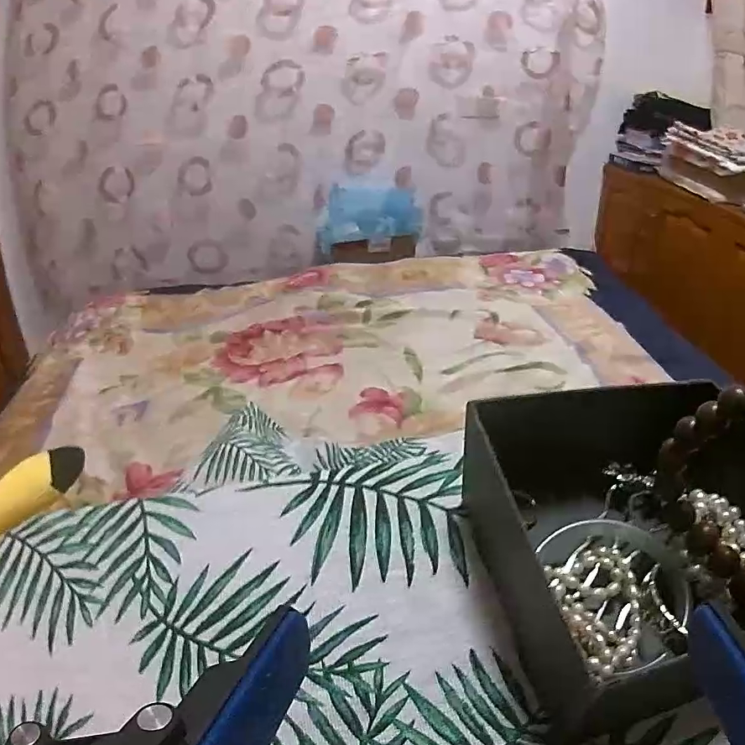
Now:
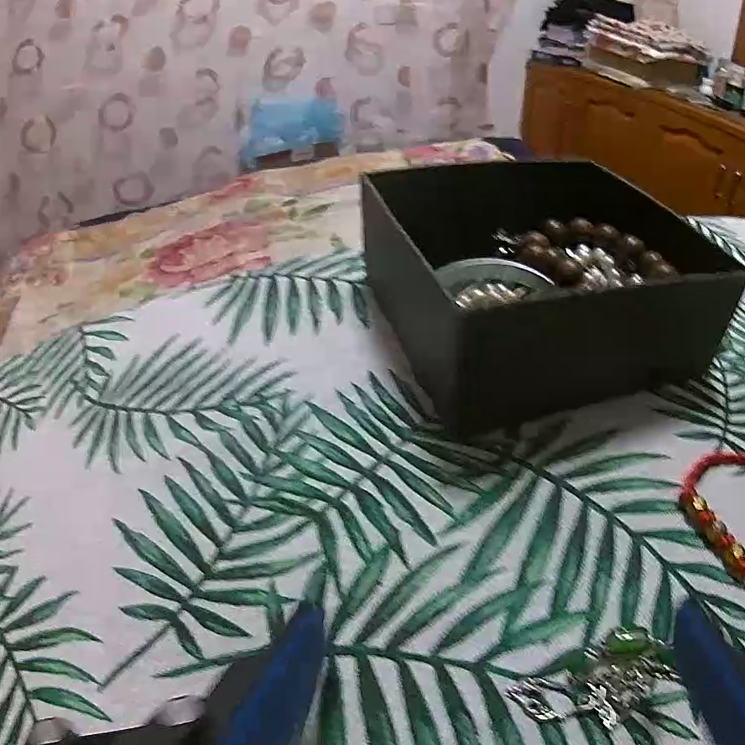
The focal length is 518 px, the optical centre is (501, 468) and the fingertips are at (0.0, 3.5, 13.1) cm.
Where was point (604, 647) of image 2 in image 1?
out of view
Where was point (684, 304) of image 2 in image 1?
out of view
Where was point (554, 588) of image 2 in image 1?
out of view
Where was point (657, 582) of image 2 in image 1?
out of view
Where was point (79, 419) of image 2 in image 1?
[143, 635]
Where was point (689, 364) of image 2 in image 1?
out of view
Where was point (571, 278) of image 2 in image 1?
[687, 534]
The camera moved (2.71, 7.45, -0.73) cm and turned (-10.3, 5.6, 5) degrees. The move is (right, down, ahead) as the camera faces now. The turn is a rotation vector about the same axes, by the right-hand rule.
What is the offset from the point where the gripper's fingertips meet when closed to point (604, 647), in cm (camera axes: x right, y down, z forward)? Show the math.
Match in image 1: out of view, so can't triangulate
Depth by eye ≈ 14.0 cm
Right of the camera ≈ 2.9 cm
Down from the camera ≈ 5.1 cm
From the fingertips = (right, down, depth) − fingertips = (2.9, 5.1, 14.0) − (0.0, 3.5, 13.1) = (2.9, 1.6, 0.9) cm
Would the fingertips close on that exact spot? maybe
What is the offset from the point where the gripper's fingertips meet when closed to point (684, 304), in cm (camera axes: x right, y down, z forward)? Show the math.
Match in image 1: out of view, so can't triangulate
Depth by eye ≈ 17.5 cm
Right of the camera ≈ 6.7 cm
Down from the camera ≈ -6.0 cm
From the fingertips = (right, down, depth) − fingertips = (6.7, -6.0, 17.5) − (0.0, 3.5, 13.1) = (6.7, -9.5, 4.4) cm
Would the fingertips close on that exact spot? no
